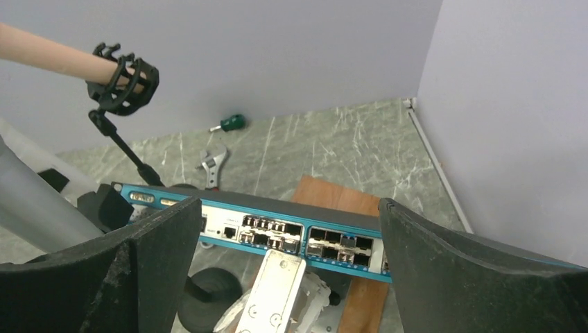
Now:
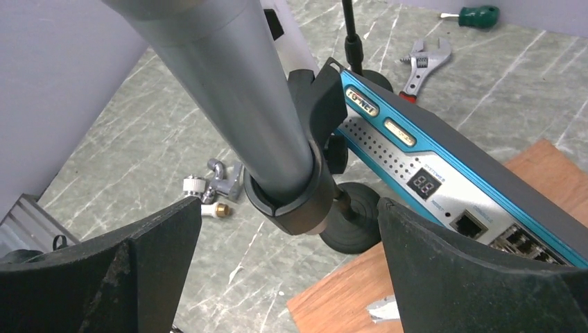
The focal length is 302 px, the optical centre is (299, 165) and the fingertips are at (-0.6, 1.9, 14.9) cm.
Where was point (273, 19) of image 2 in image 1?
[54, 175]
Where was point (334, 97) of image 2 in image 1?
[114, 200]
